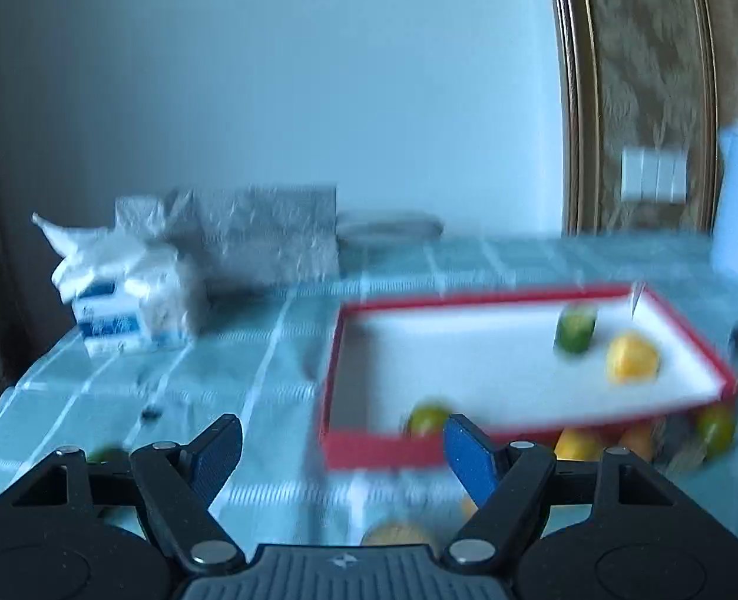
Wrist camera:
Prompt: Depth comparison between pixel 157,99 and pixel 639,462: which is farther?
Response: That would be pixel 157,99.

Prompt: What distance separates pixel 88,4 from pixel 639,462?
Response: It's about 104.8 cm.

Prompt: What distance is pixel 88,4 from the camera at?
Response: I'd estimate 61.1 cm.

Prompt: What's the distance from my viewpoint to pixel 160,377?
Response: It's 36.7 cm away.

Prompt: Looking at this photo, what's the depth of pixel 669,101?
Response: 65.3 cm or so.

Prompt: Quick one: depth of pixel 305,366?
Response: 37.4 cm, roughly.

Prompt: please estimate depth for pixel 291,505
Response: 23.5 cm or so.

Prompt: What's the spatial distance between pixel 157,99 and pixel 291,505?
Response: That's roughly 78.2 cm.

